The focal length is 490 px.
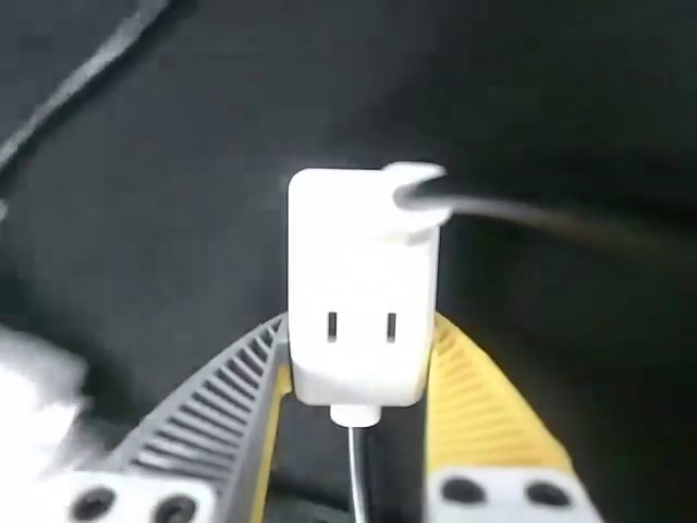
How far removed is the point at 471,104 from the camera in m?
0.125

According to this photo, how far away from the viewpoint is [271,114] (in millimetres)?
134

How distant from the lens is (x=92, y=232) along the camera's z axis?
14.7 centimetres

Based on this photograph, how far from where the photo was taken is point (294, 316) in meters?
0.113

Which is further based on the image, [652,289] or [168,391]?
[168,391]

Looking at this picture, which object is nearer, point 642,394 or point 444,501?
point 444,501

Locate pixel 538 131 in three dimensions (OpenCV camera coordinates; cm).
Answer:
(5.0, -3.1, 12.3)

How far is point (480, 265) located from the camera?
0.129 metres

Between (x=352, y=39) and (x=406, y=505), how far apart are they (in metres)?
0.127

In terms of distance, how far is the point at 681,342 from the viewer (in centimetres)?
12.3

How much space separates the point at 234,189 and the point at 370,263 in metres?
0.052

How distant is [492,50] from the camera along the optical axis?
0.403 feet

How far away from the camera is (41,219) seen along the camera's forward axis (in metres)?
0.149

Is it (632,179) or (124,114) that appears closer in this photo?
(632,179)

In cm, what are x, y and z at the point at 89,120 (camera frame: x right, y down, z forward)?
(-7.1, -3.9, 14.3)

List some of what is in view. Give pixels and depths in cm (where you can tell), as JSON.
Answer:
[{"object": "white rectangular plastic outlet socket", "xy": [359, 262], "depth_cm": 10.7}, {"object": "thin black cable", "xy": [523, 213]}]

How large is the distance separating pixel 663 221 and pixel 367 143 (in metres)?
0.075
